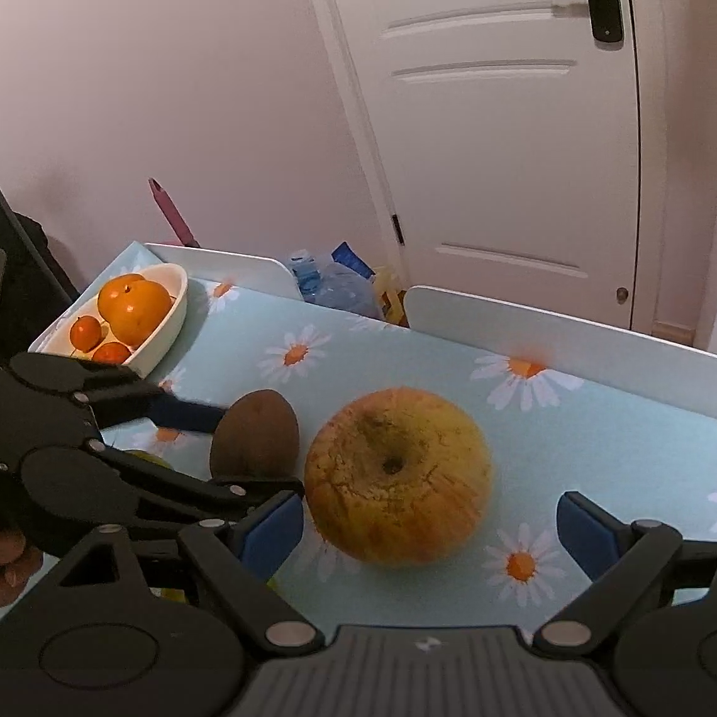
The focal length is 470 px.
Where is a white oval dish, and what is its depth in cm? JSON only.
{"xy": [61, 341], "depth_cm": 38.1}
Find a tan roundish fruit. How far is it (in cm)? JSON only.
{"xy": [397, 470], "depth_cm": 16.5}
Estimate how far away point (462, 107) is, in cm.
101.9
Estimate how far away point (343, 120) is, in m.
1.192
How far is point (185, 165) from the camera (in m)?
0.869
